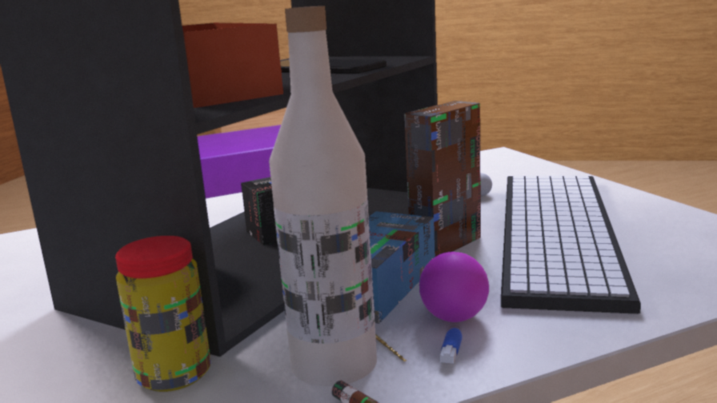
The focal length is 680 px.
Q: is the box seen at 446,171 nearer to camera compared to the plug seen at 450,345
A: nope
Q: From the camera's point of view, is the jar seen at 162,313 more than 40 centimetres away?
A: yep
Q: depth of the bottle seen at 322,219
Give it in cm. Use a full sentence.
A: The distance between the camera and the bottle seen at 322,219 comes out to 51.4 centimetres.
